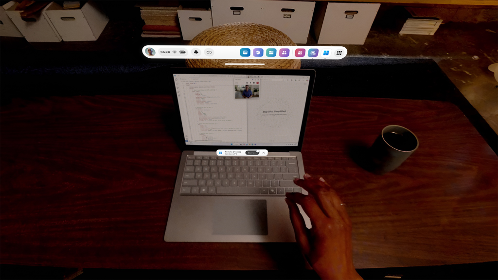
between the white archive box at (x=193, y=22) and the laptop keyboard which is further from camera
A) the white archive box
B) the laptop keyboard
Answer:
A
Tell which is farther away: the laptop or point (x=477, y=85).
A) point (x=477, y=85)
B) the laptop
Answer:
A
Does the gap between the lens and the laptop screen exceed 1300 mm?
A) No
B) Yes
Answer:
A
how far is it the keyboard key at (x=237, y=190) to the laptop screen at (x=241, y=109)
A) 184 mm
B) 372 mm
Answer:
A
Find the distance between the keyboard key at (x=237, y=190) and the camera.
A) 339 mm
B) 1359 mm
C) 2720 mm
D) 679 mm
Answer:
D
